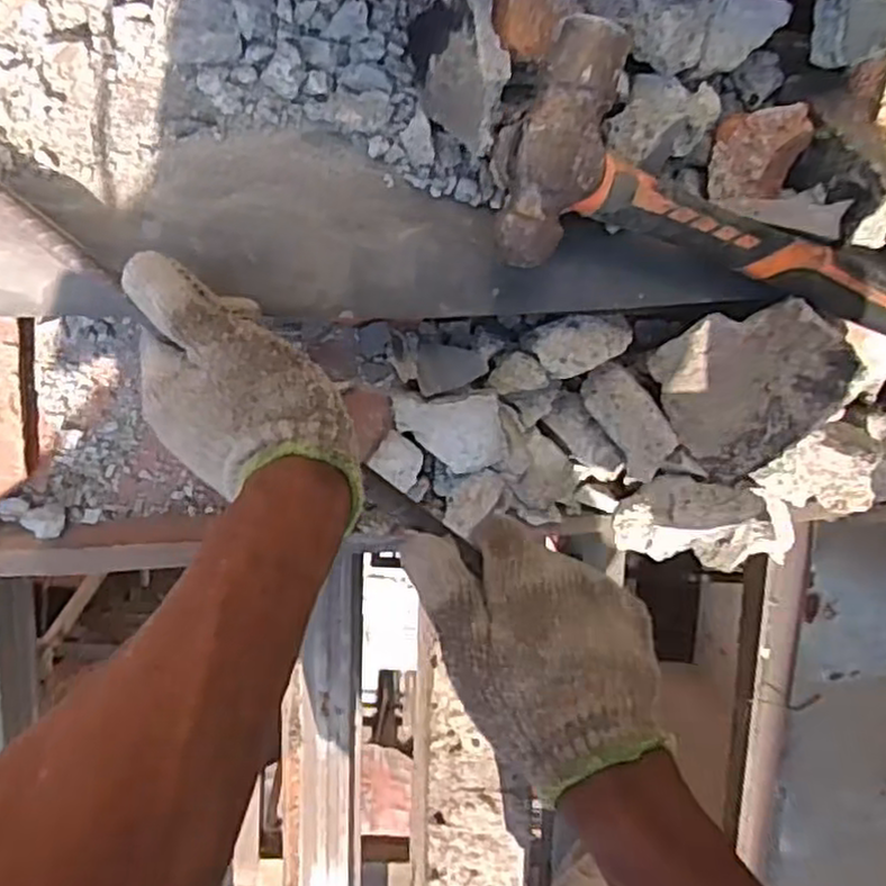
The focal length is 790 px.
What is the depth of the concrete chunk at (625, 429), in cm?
50.6
